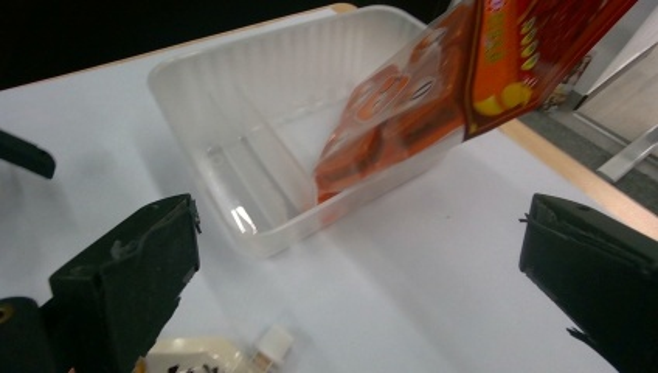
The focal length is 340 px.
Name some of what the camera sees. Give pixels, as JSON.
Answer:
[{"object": "clear plastic rectangular tray", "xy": [235, 109]}]

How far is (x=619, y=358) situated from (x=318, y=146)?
281 millimetres

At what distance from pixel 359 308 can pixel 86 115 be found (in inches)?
12.58

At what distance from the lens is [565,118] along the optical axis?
140.2cm

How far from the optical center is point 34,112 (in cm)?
32.9

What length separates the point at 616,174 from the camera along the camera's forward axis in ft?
3.874

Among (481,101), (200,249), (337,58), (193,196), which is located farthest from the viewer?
(337,58)

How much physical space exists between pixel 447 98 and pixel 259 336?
0.186 meters

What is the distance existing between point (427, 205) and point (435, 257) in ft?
0.159

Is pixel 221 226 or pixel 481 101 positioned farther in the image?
pixel 221 226

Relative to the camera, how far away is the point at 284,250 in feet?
0.844

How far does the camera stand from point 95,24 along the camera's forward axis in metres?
0.864

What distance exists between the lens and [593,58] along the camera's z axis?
1.284 m

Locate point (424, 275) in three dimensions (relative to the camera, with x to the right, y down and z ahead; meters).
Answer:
(0.073, 0.066, 0.252)

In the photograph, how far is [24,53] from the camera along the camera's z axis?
787mm

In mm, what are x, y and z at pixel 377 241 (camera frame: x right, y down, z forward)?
(40, 43, 267)

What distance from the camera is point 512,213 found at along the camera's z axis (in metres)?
0.293

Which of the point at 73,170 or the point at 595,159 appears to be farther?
the point at 595,159
